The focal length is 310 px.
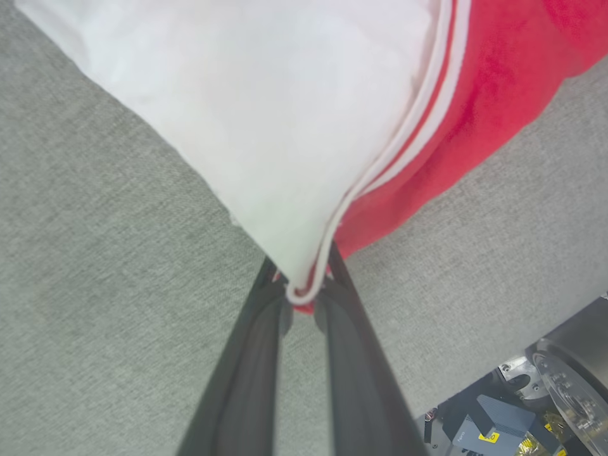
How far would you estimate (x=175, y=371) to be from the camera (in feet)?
0.467

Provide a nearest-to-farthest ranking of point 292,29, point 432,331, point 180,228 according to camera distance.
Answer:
point 292,29
point 180,228
point 432,331

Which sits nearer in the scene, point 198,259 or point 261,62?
point 261,62

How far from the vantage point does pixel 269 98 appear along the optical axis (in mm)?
106

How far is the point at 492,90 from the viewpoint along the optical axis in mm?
110

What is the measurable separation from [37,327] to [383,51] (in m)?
0.175

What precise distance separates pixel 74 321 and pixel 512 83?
0.198m

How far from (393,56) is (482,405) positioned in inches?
20.97

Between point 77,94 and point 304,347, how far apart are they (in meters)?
0.137

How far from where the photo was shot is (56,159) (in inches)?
4.53

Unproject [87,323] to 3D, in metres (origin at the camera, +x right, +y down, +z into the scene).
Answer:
(-0.091, 0.040, 0.132)

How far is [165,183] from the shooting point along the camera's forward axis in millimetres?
119

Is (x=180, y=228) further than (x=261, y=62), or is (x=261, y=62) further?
(x=180, y=228)

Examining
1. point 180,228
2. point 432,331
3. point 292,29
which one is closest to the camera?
point 292,29

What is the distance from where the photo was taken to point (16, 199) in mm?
118

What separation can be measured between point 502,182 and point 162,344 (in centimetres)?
16.4

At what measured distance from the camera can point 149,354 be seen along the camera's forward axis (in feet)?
0.454

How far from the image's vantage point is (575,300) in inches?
6.17

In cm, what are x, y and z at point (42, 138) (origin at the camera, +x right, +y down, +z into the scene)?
(-9.6, -3.3, 11.3)

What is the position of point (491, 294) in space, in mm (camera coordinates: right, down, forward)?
(93, 33, 149)

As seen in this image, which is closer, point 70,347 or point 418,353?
point 70,347

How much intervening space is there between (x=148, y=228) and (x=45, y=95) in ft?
0.194

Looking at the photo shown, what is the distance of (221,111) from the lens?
10.8 centimetres
